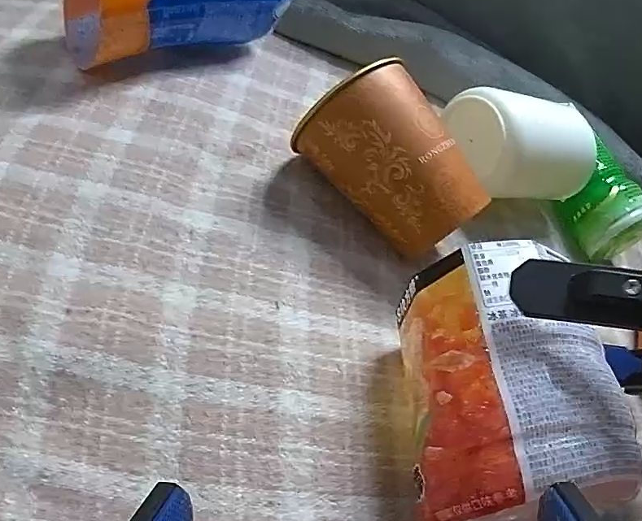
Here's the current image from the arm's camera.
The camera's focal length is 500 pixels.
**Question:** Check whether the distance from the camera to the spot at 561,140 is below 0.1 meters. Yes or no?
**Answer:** no

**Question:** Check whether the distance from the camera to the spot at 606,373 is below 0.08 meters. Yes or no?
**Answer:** no

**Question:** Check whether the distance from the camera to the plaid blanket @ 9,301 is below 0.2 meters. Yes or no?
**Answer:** yes

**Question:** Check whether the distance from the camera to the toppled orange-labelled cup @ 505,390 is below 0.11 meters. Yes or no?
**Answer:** no

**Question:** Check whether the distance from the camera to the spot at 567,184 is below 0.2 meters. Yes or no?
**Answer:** no

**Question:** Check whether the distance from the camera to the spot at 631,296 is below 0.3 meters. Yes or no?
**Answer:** yes

